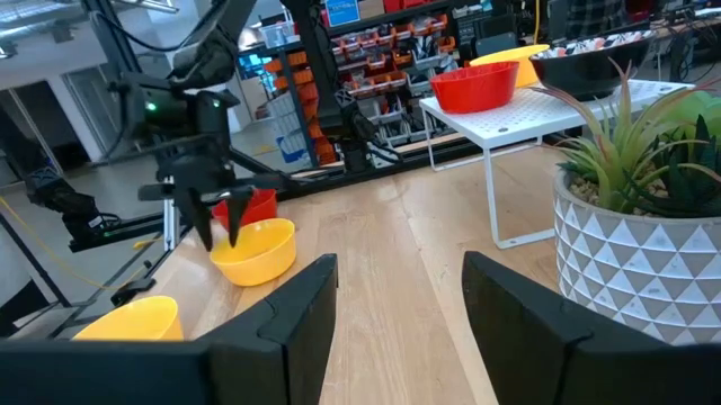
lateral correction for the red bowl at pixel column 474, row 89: right
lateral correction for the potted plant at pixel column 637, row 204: right
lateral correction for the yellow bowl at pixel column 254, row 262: left
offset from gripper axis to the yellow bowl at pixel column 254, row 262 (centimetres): left: 14.6, down: 17.1
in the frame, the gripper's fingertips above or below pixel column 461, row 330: above
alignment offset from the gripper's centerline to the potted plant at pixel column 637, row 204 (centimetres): right: 15.8, down: 2.2
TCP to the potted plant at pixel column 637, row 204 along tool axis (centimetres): 11.3
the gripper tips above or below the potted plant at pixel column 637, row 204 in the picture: below
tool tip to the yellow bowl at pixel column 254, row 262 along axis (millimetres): 304
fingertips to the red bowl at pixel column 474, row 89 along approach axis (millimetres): 394
